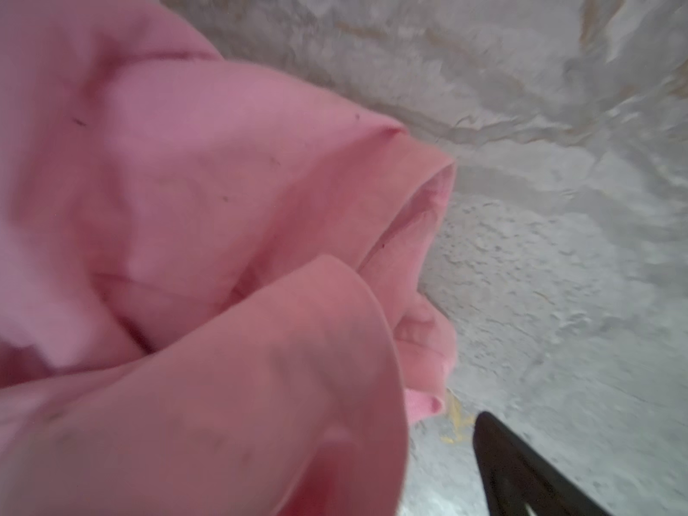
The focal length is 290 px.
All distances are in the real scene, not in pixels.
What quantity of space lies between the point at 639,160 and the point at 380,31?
5.25 inches

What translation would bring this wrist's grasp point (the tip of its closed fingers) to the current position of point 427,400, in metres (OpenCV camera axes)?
(0.043, 0.007, 0.037)

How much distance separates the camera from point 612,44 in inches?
5.54

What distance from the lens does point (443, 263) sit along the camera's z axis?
0.472 ft

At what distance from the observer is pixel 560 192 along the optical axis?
14.1 centimetres

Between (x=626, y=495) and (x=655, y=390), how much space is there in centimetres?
4.6

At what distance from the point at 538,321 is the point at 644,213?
0.065 metres

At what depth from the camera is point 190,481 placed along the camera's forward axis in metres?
0.063

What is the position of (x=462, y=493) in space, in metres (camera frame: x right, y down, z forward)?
(0.057, 0.106, 0.140)

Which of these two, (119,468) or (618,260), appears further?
(618,260)

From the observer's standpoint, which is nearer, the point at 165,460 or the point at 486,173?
the point at 165,460

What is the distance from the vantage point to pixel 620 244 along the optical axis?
138 millimetres

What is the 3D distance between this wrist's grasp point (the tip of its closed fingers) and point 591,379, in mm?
127

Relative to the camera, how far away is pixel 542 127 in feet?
0.466

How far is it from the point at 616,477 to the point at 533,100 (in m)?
0.167

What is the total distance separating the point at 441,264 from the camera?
14.4 cm

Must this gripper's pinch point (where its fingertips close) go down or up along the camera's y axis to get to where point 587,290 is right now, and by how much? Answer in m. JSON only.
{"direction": "up", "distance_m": 0.039}

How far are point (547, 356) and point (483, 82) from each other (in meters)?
0.125

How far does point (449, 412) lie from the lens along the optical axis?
0.141 meters

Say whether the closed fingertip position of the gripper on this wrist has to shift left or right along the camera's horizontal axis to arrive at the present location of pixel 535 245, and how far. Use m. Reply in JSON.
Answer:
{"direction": "right", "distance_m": 0.096}

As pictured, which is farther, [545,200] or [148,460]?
[545,200]

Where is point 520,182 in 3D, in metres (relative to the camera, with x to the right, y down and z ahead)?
(0.084, -0.033, 0.142)

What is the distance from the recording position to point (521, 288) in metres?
0.141

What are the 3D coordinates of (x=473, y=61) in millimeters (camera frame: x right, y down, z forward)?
(63, -89, 145)

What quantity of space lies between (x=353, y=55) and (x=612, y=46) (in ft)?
0.390
